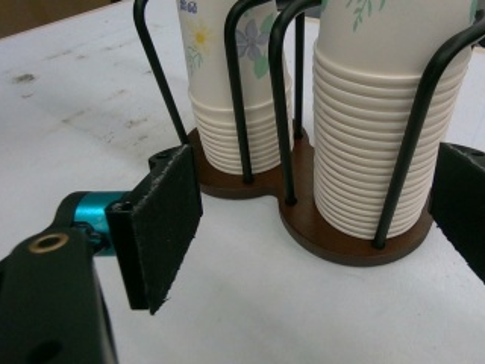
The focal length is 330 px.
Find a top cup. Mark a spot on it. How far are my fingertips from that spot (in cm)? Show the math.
Where the fingertips would meet: pixel (315, 200), depth ~ 11.2 cm
Top cup: pixel (382, 35), depth ~ 12.4 cm
Forward = object depth - fingertip depth = 12.4 - 11.2 = 1.2 cm
Right of the fingertips ~ 2.7 cm
Down from the fingertips ~ -6.2 cm
Total distance = sqrt(forward**2 + right**2 + down**2) = sqrt(1.2**2 + 2.7**2 + (-6.2)**2) = 6.9 cm
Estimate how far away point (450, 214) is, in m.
0.10
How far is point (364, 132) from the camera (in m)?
0.15
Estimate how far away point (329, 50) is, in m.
0.14
